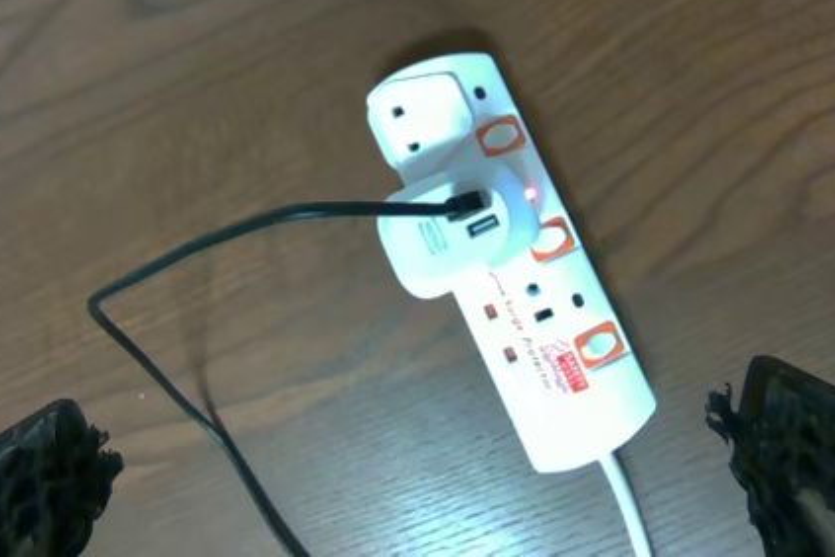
In the pointing direction, the distance still to close between the jaws and the charger at (445, 243) is 17.6 centimeters.
The Euclidean distance from the gripper fingertips to the socket at (506, 273) is 21.8 centimeters.
